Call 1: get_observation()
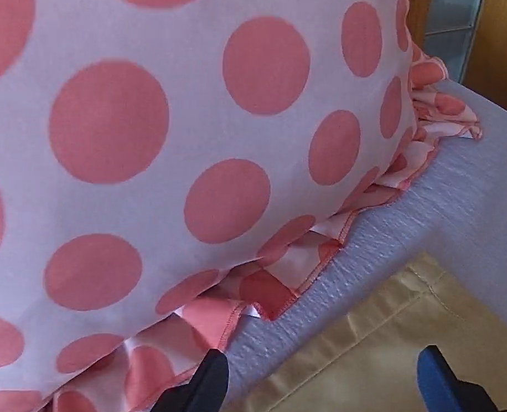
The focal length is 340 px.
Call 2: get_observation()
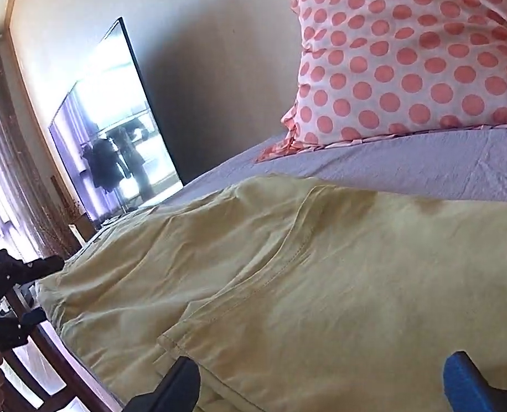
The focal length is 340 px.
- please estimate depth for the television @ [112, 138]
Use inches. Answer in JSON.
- {"answer_in": 46.0}
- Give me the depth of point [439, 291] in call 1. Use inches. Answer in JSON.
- {"answer_in": 5.0}
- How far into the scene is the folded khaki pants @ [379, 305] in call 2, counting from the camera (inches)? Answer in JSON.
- {"answer_in": 6.1}
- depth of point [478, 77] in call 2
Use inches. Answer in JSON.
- {"answer_in": 13.4}
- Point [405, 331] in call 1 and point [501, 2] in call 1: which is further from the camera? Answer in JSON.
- {"answer": "point [501, 2] in call 1"}
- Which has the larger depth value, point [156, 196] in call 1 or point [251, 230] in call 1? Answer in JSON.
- {"answer": "point [251, 230] in call 1"}
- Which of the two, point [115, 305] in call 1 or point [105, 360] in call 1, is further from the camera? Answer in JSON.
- {"answer": "point [105, 360] in call 1"}
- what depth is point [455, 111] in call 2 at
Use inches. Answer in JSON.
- {"answer_in": 14.3}
